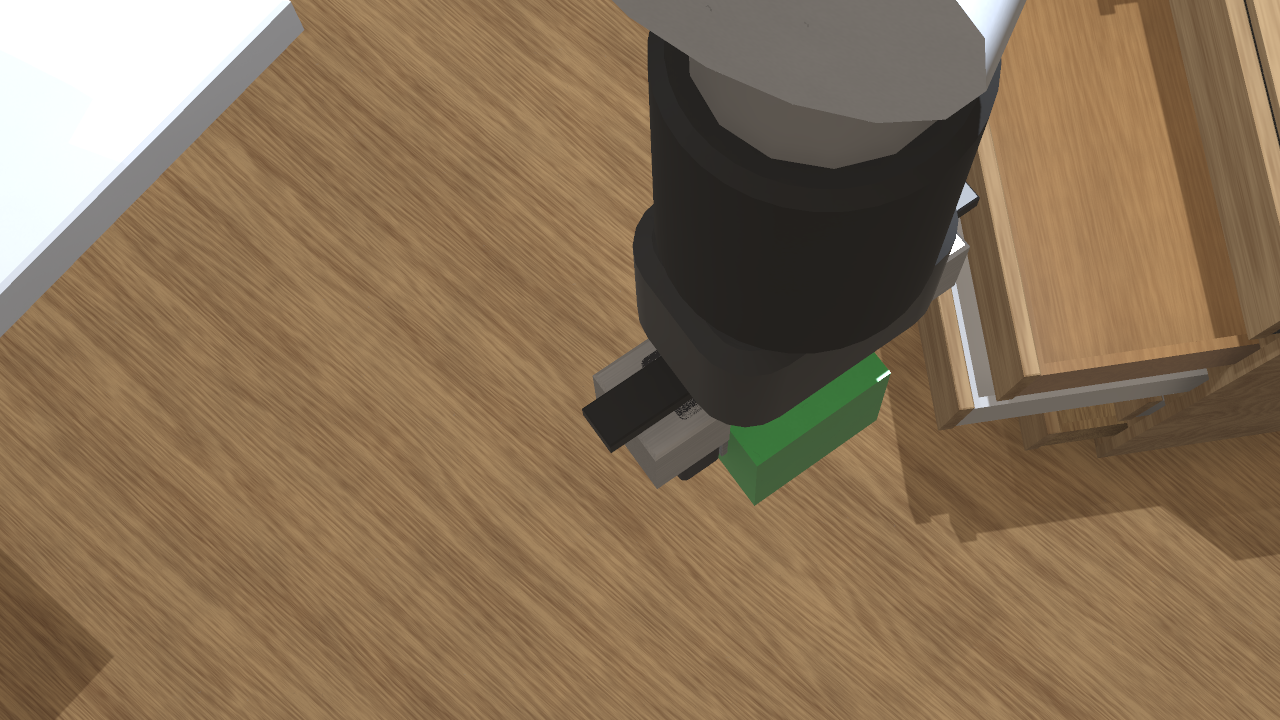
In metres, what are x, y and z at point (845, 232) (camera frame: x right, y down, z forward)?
(0.037, -0.023, 0.297)

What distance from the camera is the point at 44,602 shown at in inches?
59.39

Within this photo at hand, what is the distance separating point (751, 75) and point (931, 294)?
0.16 meters

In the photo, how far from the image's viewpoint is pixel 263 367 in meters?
1.56

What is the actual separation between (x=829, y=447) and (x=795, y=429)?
40 millimetres

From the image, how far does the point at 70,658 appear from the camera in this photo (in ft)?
4.91

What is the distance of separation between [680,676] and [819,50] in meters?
1.31

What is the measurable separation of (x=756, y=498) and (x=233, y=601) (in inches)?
44.23

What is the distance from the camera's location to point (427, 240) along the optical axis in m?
1.58

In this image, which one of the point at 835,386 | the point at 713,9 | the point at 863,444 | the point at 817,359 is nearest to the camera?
the point at 713,9

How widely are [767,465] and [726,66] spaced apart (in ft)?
0.69

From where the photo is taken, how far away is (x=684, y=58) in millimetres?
296

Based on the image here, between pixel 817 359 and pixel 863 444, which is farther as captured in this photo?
pixel 863 444

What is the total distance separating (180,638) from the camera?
1502 millimetres

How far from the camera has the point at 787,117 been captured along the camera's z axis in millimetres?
274

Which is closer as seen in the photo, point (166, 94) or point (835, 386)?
point (835, 386)

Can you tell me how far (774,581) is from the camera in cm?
151.4

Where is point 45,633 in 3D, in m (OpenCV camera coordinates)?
(-0.542, 0.249, 1.502)

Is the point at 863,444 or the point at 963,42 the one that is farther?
the point at 863,444

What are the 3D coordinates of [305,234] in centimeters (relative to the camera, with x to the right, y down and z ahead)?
(-32.2, -12.1, 158.4)

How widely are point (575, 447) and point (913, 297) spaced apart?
119.4 centimetres

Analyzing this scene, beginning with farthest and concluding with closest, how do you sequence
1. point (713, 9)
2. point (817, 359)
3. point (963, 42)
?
1. point (817, 359)
2. point (713, 9)
3. point (963, 42)

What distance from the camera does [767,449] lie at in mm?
443
